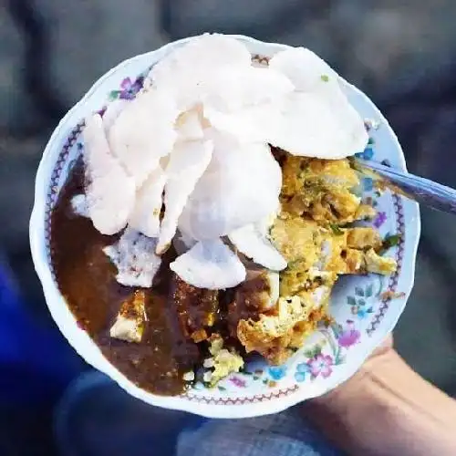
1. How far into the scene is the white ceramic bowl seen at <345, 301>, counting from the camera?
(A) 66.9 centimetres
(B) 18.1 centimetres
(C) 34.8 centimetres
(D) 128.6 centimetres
(A) 66.9 centimetres
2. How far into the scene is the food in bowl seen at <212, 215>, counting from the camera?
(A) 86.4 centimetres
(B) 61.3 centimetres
(B) 61.3 centimetres
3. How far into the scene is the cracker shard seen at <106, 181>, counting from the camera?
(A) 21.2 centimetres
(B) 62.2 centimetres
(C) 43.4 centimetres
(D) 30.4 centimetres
(B) 62.2 centimetres
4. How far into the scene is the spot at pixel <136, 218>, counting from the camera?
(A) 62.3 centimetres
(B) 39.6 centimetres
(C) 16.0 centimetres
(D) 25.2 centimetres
(A) 62.3 centimetres
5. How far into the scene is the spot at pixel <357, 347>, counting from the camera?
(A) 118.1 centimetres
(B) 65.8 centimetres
(B) 65.8 centimetres
